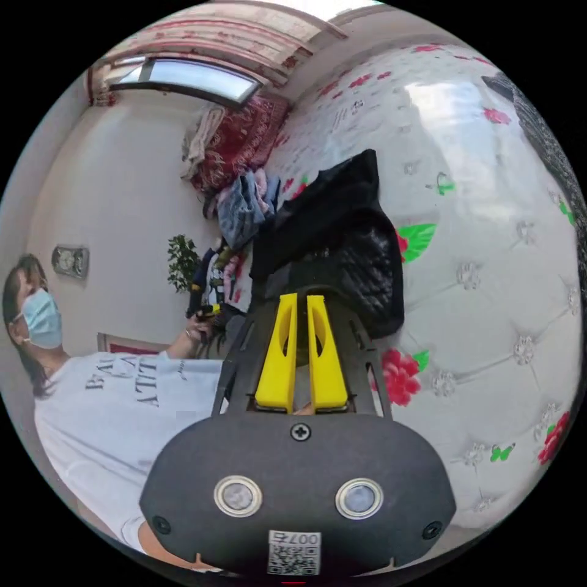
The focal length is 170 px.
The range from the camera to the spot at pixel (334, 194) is 367 millimetres.
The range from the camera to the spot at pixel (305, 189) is 493 millimetres.
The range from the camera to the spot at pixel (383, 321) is 234 millimetres.
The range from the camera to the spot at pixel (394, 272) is 235 millimetres.
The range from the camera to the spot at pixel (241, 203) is 627 millimetres.
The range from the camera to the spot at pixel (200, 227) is 1389 millimetres.
